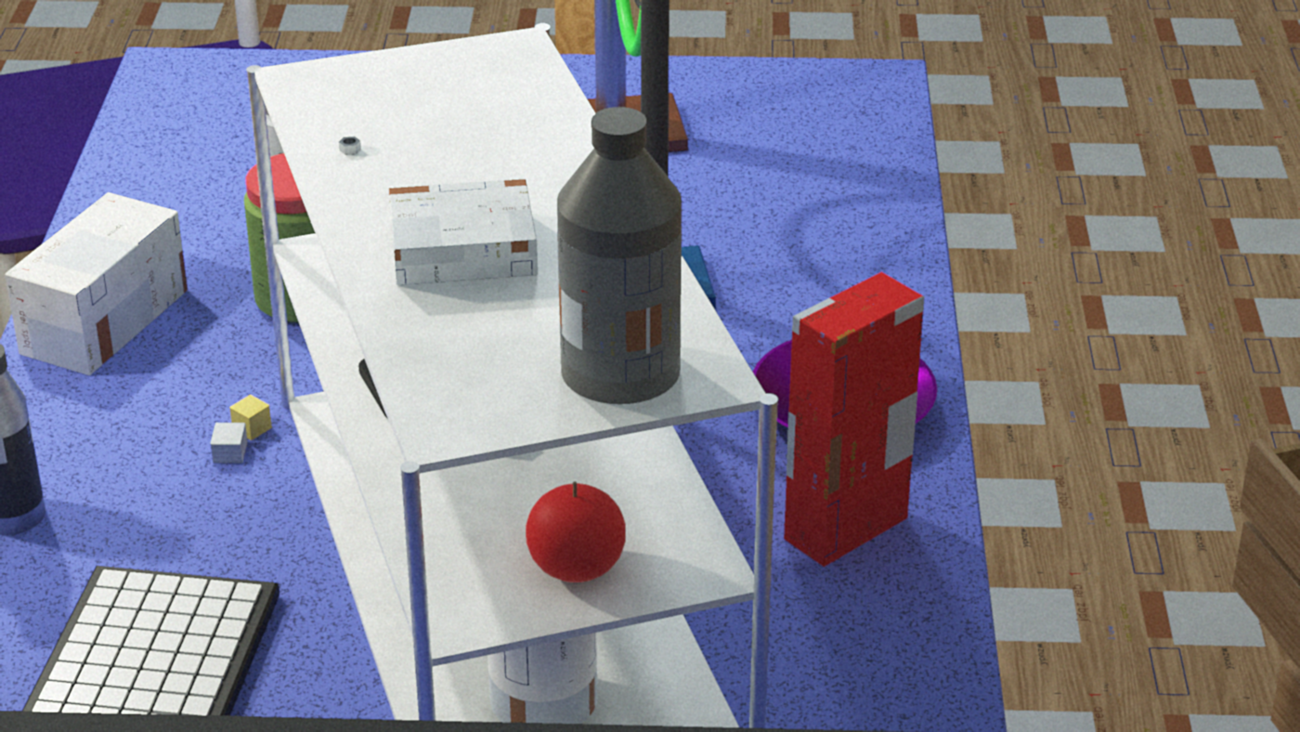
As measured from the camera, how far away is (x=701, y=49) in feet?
14.291

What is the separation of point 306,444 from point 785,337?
15.37 inches

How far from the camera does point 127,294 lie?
6.369 feet

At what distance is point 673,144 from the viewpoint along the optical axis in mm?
2197

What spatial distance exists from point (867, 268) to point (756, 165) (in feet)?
0.615

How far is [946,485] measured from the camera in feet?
5.939

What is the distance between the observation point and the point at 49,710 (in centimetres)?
159.1

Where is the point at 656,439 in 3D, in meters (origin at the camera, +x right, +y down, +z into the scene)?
(0.005, 0.048, 1.610)

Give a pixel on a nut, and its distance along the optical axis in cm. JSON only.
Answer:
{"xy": [349, 145], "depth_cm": 162.6}

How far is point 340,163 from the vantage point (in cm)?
162.1

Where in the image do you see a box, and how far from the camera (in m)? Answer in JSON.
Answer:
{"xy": [851, 416], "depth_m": 1.674}

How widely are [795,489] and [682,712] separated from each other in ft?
0.654

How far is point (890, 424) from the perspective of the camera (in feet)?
5.606

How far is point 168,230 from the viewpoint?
1972 mm

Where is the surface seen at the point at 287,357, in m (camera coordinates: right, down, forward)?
(-0.272, -0.007, 1.862)

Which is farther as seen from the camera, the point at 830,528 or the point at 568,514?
the point at 830,528

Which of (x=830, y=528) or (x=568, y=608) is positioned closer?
(x=568, y=608)

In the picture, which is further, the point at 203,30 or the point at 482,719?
the point at 203,30

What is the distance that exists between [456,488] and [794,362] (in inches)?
9.96
